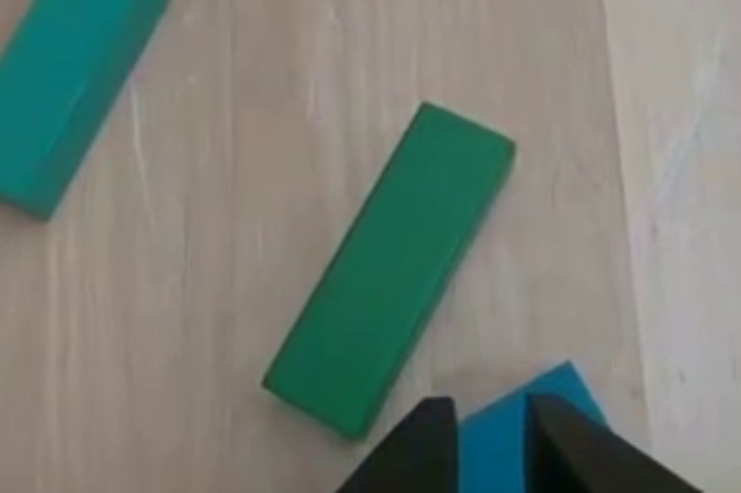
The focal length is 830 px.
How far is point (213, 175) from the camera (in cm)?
20.1
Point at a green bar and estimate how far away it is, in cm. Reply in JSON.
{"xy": [367, 309], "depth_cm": 17.8}
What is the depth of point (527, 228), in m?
0.193
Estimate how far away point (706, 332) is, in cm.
18.4
